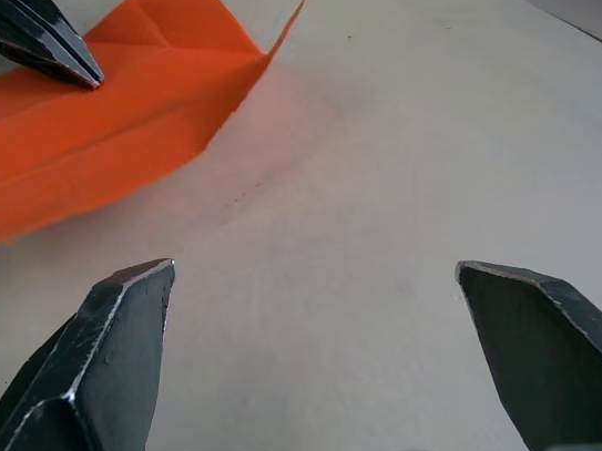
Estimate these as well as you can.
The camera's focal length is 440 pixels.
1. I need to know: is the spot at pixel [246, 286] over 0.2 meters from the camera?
No
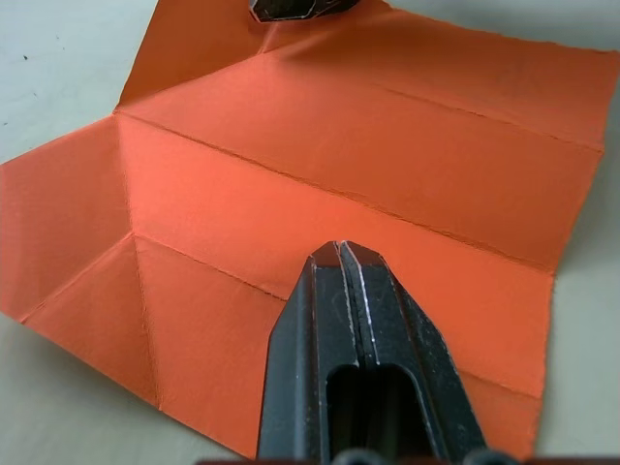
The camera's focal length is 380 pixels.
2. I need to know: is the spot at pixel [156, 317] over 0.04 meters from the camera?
Yes
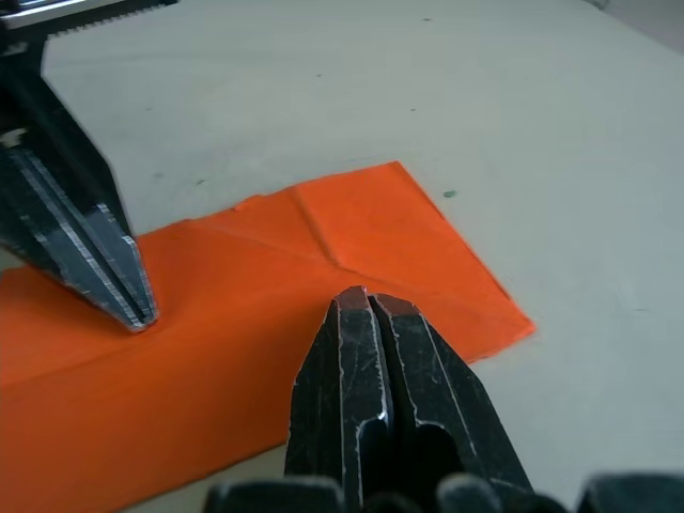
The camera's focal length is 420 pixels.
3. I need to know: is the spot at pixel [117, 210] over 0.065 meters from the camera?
Yes
